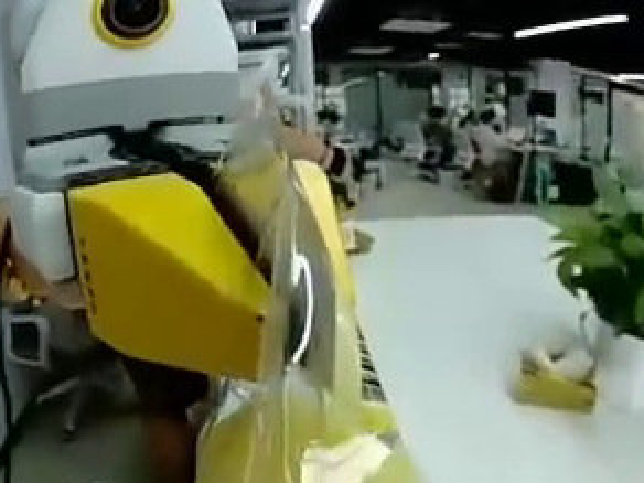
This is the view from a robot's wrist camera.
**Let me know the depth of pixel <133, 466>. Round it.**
1.6 m

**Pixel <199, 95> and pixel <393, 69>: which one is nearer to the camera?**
pixel <199, 95>

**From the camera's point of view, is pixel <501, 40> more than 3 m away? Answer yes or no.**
yes

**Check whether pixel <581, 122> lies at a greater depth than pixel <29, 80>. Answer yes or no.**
yes

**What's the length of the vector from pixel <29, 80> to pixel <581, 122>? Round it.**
6.7 m

